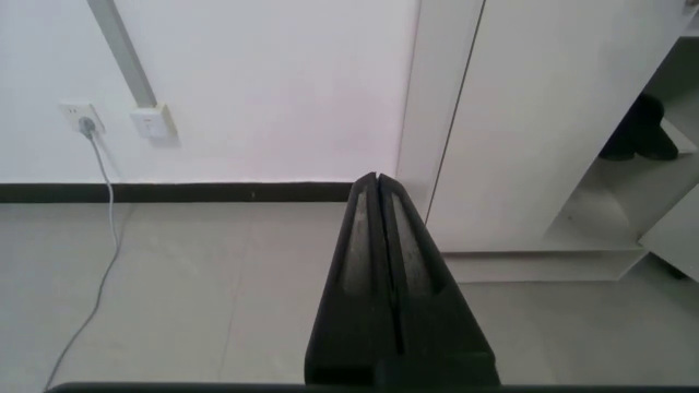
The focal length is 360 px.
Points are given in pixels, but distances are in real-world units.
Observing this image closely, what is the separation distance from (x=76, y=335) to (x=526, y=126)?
0.839 metres

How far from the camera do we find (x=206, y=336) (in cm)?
65.9

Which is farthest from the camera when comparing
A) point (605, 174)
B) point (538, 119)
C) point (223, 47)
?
point (605, 174)

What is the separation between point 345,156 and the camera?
2.591 ft

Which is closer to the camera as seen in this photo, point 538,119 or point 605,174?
point 538,119

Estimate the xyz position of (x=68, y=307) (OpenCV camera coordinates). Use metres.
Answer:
(-0.548, 0.208, 0.692)

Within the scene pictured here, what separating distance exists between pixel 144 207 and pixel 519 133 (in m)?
0.815

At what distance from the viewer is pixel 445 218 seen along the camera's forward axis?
1.883 feet

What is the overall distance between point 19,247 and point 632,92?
3.774 ft

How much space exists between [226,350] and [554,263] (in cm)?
68.8

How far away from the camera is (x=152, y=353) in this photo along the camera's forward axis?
0.640m

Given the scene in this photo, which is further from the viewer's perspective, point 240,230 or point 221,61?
point 240,230

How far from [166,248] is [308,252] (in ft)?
1.025

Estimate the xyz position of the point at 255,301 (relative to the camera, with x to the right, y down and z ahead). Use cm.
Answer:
(-18.3, 19.9, 70.5)

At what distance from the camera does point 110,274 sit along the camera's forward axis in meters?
0.739

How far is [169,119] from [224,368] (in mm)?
483

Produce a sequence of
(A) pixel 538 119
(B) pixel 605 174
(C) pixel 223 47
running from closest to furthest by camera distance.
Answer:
(A) pixel 538 119 < (C) pixel 223 47 < (B) pixel 605 174

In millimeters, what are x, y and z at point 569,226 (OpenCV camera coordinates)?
(436, 49, 691)

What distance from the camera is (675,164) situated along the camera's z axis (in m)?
0.591

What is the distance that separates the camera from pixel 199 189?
0.829 meters

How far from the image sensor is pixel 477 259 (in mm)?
752

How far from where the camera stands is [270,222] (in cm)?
83.3

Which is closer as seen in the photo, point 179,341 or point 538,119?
point 538,119
